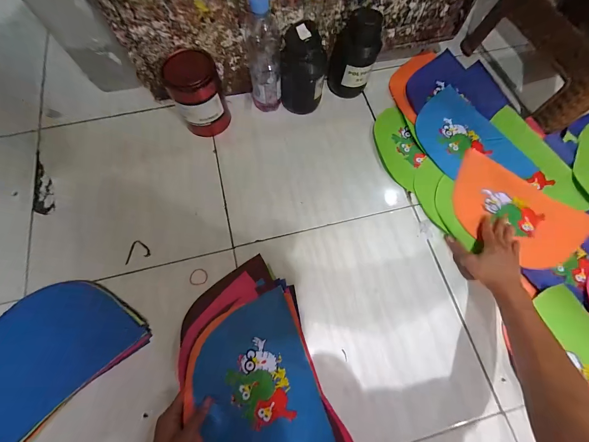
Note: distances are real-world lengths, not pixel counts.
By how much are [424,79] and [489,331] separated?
0.635 m

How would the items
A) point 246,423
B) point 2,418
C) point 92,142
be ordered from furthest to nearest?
point 92,142
point 2,418
point 246,423

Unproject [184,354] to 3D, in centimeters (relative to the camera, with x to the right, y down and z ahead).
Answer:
(-18.6, 22.5, 43.2)

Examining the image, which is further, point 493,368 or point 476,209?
point 476,209

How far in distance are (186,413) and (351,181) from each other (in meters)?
0.526

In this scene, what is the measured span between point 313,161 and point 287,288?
30.1 cm

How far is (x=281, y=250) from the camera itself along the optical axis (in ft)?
1.743

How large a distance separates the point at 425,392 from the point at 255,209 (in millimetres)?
469

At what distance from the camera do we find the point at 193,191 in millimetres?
574

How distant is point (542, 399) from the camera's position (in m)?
0.313

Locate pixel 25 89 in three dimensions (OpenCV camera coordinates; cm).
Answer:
(-90.7, -44.4, 86.2)

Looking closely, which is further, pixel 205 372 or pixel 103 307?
pixel 103 307

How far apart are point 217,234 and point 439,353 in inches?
19.17

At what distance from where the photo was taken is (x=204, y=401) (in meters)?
0.417

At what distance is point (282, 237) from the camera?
1.786ft

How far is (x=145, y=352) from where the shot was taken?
468 mm

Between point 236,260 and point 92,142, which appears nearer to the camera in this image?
point 236,260

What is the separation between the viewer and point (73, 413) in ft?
1.439

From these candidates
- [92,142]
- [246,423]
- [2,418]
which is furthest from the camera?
[92,142]

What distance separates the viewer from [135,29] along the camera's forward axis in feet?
1.577

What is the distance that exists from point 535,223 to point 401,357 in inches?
16.86

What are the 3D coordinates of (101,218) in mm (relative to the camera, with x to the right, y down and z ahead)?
(-432, -5, 573)

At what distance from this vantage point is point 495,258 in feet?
1.565
